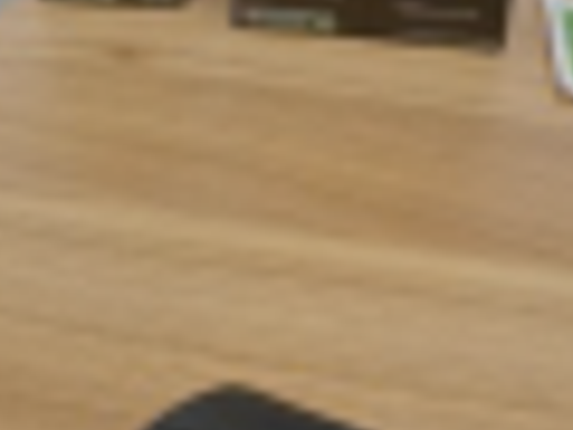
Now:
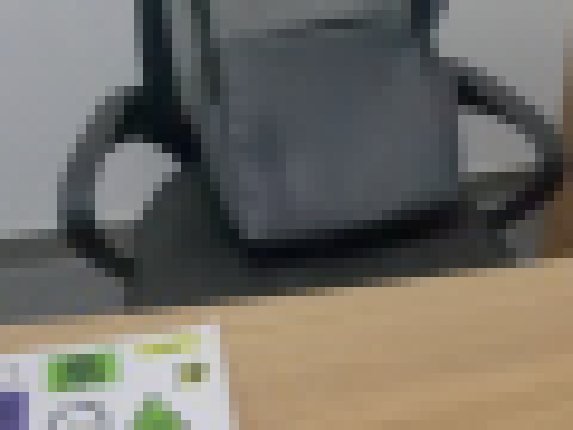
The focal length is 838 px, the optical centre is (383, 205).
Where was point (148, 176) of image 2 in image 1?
hidden
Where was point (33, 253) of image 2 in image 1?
hidden
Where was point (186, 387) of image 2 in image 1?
out of view
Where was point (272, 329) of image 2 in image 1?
out of view
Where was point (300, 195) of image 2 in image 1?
out of view
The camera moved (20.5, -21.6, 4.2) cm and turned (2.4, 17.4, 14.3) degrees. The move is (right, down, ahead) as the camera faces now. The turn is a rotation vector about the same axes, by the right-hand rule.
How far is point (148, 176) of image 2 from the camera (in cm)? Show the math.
In image 1: hidden, so can't triangulate
Estimated depth: about 170.9 cm
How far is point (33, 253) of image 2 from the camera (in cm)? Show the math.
In image 1: hidden, so can't triangulate
Estimated depth: about 172.5 cm
